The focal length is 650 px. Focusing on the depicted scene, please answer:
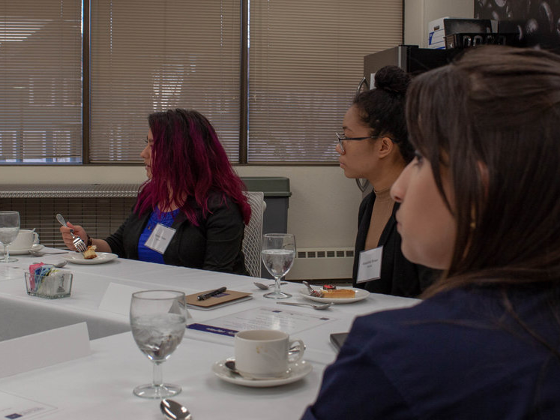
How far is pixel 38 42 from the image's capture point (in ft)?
15.3

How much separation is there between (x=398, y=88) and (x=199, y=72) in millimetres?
3064

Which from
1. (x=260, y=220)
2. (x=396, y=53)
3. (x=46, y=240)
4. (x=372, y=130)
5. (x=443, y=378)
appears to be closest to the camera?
(x=443, y=378)

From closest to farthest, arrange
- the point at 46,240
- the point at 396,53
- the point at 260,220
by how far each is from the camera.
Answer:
the point at 260,220, the point at 396,53, the point at 46,240

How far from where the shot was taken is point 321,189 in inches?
196

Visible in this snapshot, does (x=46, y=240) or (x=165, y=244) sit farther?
(x=46, y=240)

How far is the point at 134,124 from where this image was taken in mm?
4813

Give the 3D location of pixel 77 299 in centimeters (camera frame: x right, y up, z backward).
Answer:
(-50, -22, -159)

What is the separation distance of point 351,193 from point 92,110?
2.04 metres

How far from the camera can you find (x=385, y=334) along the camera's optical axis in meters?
0.59

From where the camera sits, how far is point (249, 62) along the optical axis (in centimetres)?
489

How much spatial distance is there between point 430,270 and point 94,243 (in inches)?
53.7

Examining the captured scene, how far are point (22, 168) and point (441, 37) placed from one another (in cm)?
309

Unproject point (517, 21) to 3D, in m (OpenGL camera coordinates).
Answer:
(1.58, 1.25, -4.29)

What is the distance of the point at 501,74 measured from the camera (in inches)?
24.2

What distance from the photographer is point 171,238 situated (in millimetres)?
2372

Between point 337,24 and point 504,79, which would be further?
point 337,24

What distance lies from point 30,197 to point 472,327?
4.30 metres

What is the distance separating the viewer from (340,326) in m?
1.34

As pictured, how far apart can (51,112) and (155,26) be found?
996 millimetres

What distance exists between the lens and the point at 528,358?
1.85 feet

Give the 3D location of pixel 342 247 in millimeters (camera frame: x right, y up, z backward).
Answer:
(489, -288, -5017)
